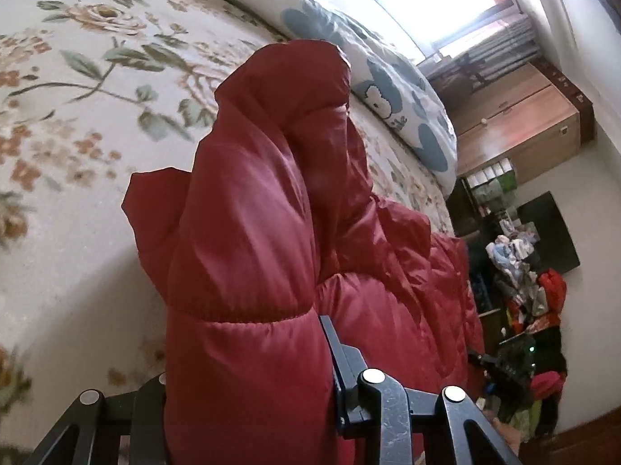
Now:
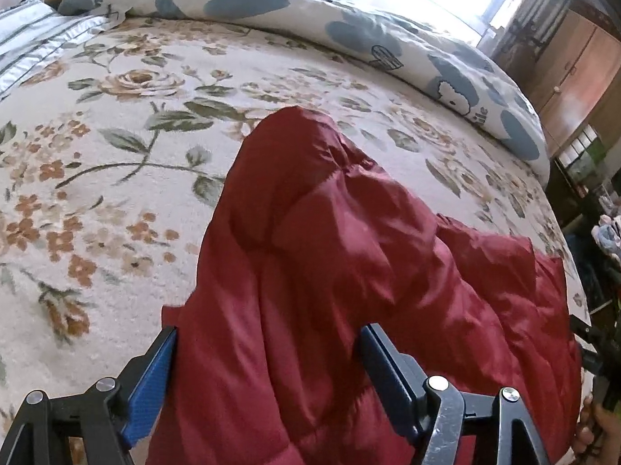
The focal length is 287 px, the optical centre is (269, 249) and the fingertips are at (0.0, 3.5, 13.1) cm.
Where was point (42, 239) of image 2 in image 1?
out of view
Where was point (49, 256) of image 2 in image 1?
out of view
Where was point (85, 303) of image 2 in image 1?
[25, 207]
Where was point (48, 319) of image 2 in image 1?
out of view
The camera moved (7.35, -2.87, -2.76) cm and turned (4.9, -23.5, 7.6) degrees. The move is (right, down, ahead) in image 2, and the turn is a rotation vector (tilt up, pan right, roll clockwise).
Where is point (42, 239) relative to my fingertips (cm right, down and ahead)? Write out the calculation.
In image 1: out of view, so can't triangulate
Estimated depth: about 22.8 cm
Right of the camera: about -23.7 cm
Down from the camera: about -1.0 cm
Offset = (right, down, depth) - fingertips = (-23.7, -1.0, 22.8) - (0.0, 3.5, 13.1) = (-23.7, -4.5, 9.7) cm
If I closed now, would that point be between the fingertips? no
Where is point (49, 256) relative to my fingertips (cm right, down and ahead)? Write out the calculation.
In image 1: out of view, so can't triangulate
Estimated depth: about 22.2 cm
Right of the camera: about -21.9 cm
Down from the camera: about 0.7 cm
Offset = (right, down, depth) - fingertips = (-21.9, 0.7, 22.2) - (0.0, 3.5, 13.1) = (-21.9, -2.8, 9.1) cm
If I closed now, would that point be between the fingertips? no
